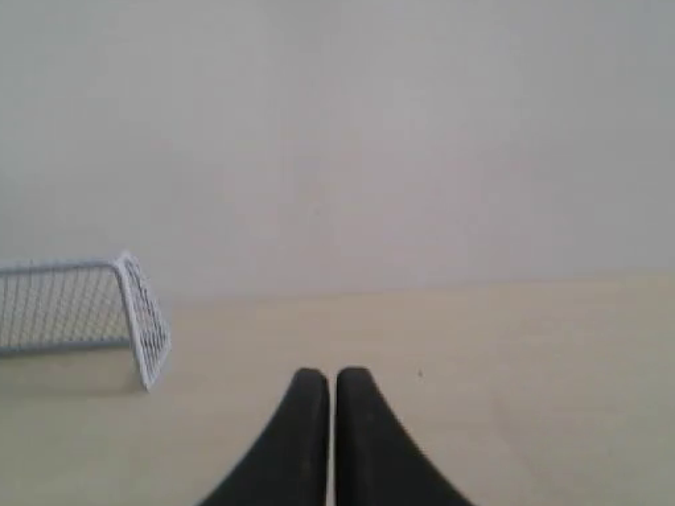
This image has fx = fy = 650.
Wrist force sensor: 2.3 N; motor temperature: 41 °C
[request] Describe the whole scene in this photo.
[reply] A plain, pale beige surface stretches out in front of a blank light grey background. A white framed object with netting stands at the left, partly cut off by the edge of the picture. Two dark gripper fingers reach up from the bottom center, and a tiny dark speck lies on the surface to their right.
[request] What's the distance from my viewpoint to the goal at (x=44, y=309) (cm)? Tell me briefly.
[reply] It's 67.0 cm away.
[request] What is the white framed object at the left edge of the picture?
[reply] A small goal with a net
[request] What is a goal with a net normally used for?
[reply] It is used as a target that players try to get a ball into to score in a game.
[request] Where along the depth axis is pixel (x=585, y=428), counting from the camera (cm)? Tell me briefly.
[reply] It's about 47.2 cm away.
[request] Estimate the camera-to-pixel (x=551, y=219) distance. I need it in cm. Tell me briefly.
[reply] Depth: 68.6 cm.
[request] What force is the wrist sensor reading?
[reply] 2.3 N
